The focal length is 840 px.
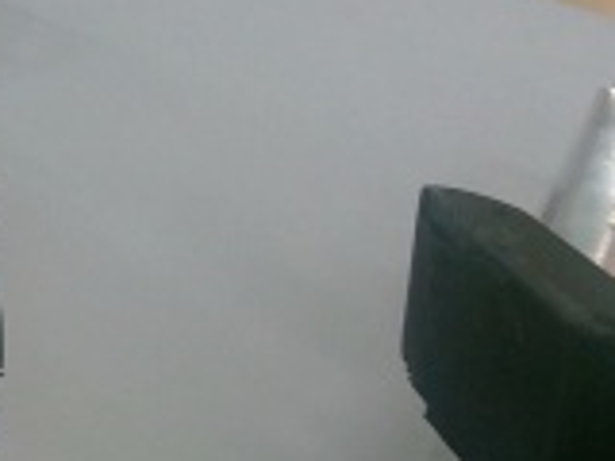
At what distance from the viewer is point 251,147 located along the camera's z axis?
10.80 inches

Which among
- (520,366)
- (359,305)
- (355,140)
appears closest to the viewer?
(520,366)

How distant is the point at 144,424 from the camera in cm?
20.5

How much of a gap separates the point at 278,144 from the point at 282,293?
0.060 meters

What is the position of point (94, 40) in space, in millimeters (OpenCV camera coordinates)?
(-78, -70, 300)

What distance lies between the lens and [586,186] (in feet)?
0.575

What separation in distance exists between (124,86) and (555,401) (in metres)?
0.231

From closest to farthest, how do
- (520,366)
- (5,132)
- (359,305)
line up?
(520,366) → (359,305) → (5,132)

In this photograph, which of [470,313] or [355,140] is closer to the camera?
[470,313]

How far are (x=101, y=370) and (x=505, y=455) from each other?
145 millimetres

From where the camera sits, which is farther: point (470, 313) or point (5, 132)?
point (5, 132)

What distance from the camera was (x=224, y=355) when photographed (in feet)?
0.727

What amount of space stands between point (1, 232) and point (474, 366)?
0.588 ft

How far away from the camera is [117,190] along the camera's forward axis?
254 mm

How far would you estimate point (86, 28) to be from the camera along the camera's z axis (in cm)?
30.4

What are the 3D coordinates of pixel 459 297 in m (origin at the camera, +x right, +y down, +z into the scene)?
(0.016, 0.007, 0.096)

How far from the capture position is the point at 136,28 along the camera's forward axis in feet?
1.008

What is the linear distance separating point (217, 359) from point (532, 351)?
146mm

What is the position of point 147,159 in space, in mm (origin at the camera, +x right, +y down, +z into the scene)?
(-51, -23, 264)

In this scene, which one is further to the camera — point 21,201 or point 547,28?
point 547,28

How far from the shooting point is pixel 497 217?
0.099 meters

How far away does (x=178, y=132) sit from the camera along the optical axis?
27.4cm
